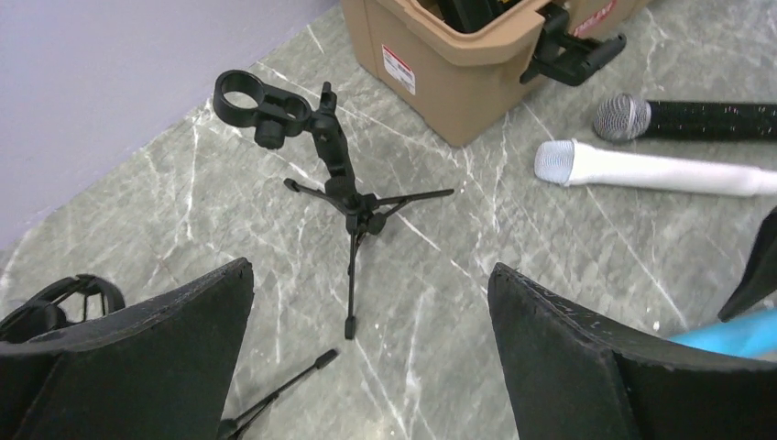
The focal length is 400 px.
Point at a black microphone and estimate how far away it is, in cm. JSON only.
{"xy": [705, 119], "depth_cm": 41.4}
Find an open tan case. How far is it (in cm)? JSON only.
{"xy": [431, 73], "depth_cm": 38.6}
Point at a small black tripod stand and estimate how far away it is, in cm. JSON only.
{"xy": [341, 179], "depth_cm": 28.0}
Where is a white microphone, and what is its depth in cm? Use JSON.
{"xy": [659, 171], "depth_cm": 40.0}
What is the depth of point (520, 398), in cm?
11.4
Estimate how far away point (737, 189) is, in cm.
39.7
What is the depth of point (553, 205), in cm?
42.5
